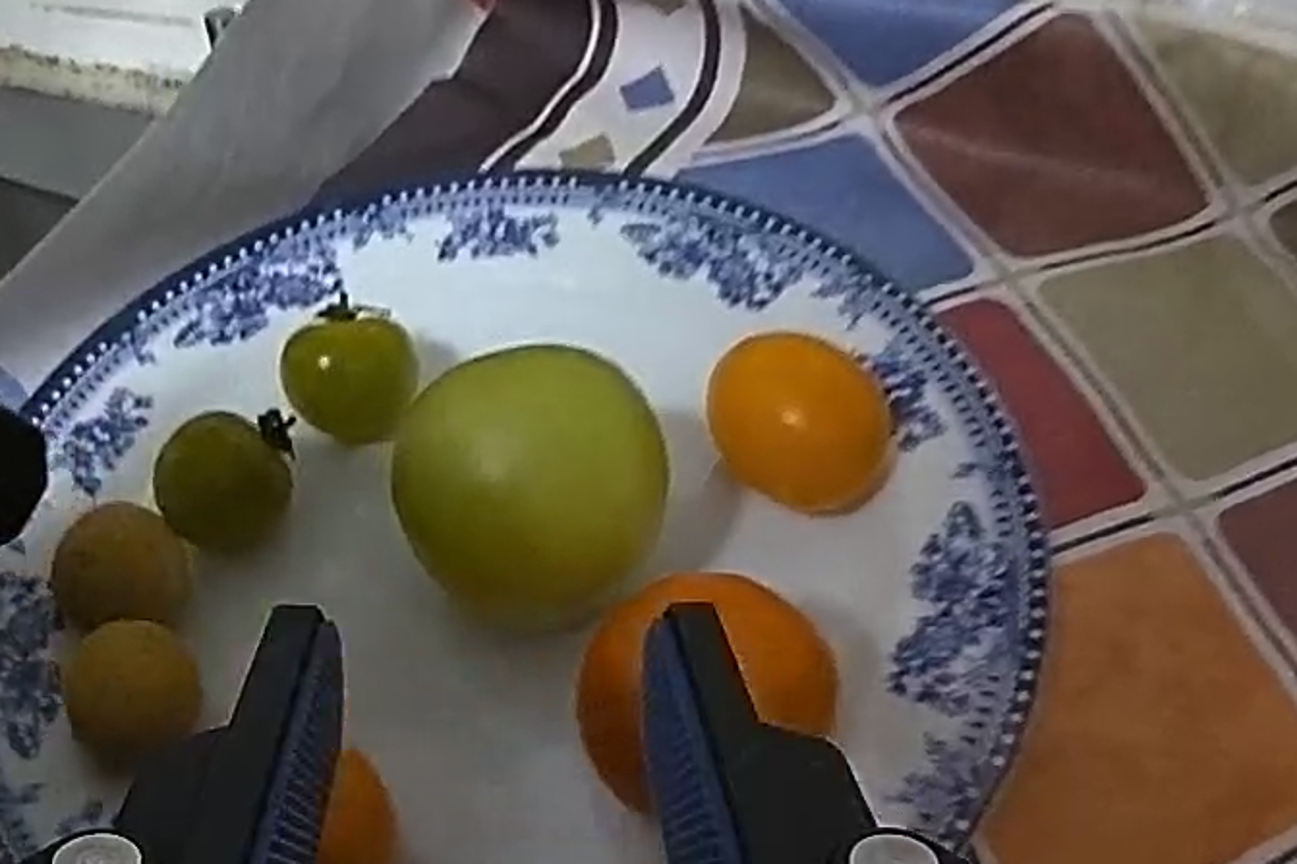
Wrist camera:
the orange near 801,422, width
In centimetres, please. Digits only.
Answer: 3
